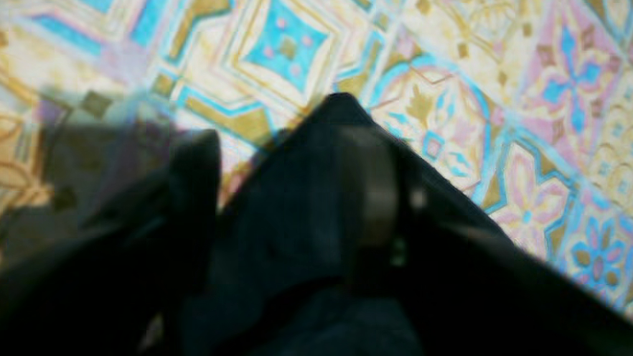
Which would the camera see as farther away: the spot at (21,201) or the table located at (285,39)?
The table located at (285,39).
Which would the camera see as farther away: the spot at (31,237) or the spot at (525,222)?
The spot at (525,222).
Which would the camera see as farther away: the spot at (23,168) or the spot at (313,57)?
The spot at (313,57).
What depth would a depth sensor at the camera report for the spot at (30,140) in mm?
Roughly 116 millimetres.
I'd like the distance from the camera to the spot at (128,72). Give it in mm.
Roughly 129 millimetres.
What's the straight distance from the table located at (285,39) over to the spot at (30,140) in mm?
Roughly 97 millimetres.
